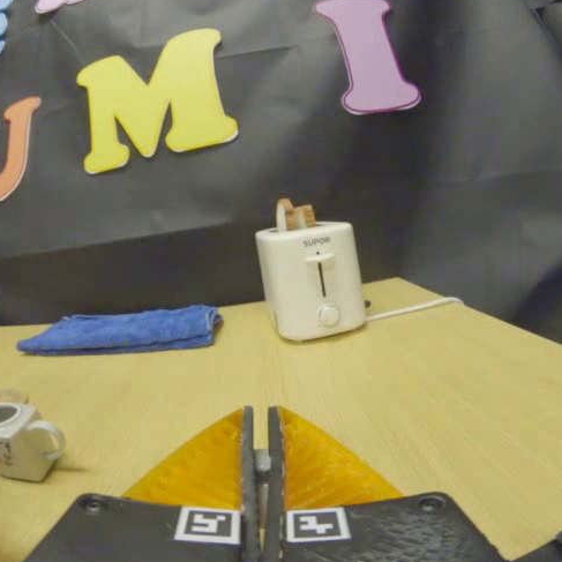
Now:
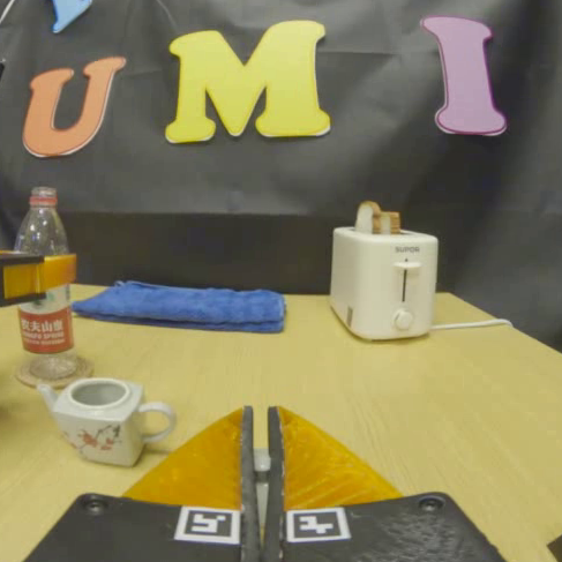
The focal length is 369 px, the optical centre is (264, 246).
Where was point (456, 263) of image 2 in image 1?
[395, 246]
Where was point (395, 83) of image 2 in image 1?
[296, 75]
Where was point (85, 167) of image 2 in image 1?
[18, 211]
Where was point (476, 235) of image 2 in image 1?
[411, 214]
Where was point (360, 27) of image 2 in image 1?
[257, 25]
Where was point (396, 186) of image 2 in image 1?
[314, 178]
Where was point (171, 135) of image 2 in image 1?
[90, 166]
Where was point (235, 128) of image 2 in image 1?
[148, 149]
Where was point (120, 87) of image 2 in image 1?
[39, 126]
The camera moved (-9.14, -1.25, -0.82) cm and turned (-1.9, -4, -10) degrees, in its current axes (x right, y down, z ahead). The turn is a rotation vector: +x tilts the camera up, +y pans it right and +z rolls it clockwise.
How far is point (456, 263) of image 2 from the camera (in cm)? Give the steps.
Match in image 1: (395, 246)
Lens distortion: too large to triangulate
Depth by eye ≈ 71.3 cm
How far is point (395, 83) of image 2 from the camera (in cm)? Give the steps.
Match in image 1: (296, 75)
Lens distortion: too large to triangulate
Depth by eye ≈ 66.5 cm
